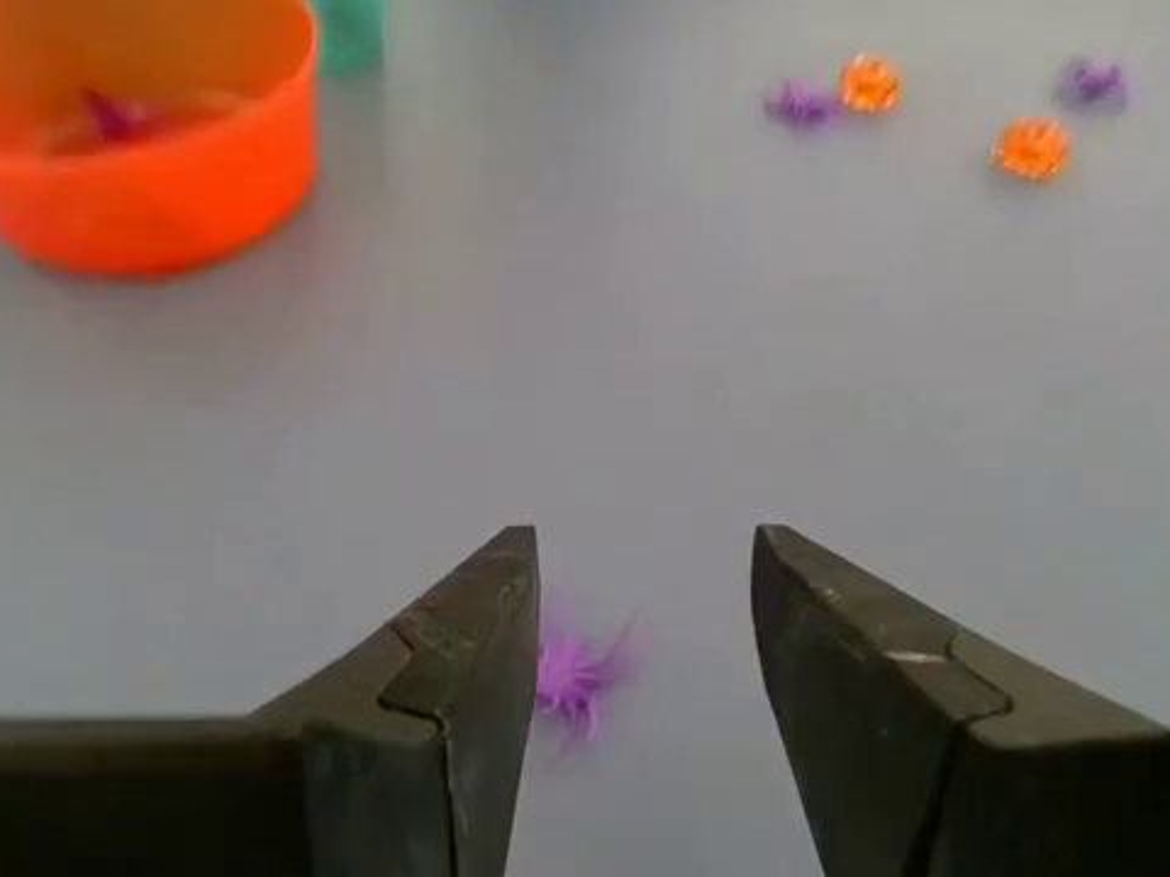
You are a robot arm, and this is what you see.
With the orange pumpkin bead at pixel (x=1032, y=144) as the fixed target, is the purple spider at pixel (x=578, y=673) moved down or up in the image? up
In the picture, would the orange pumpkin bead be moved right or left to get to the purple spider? left
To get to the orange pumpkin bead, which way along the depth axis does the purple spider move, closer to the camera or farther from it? farther
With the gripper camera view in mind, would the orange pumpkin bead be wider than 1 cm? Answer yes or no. yes
